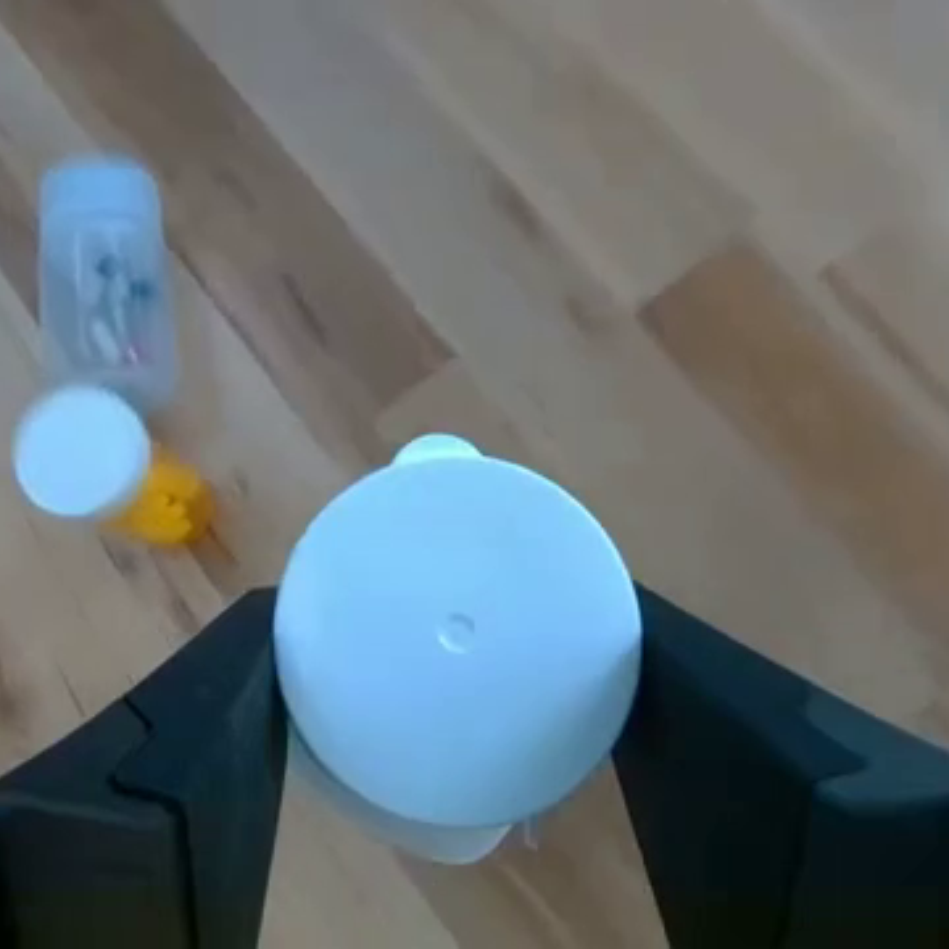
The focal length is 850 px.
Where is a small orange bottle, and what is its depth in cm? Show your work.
Position in the image: (98, 475)
Edge pixels: (99, 519), (134, 408)
Apparent size = sqrt((134 - 99)^2 + (519 - 408)^2) = 116 px
Actual size ≈ 2.3 cm
Depth = focal length * actual size / apparent size = 850 * 2.3 / 116 = 16.9 cm
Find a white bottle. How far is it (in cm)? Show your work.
Position in the image: (104, 301)
Edge pixels: (40, 293), (163, 280)
Apparent size = sqrt((163 - 40)^2 + (293 - 280)^2) = 124 px
Actual size ≈ 3.2 cm
Depth = focal length * actual size / apparent size = 850 * 3.2 / 124 = 21.9 cm
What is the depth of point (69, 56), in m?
0.264
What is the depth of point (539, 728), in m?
0.085
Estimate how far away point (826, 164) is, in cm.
23.2
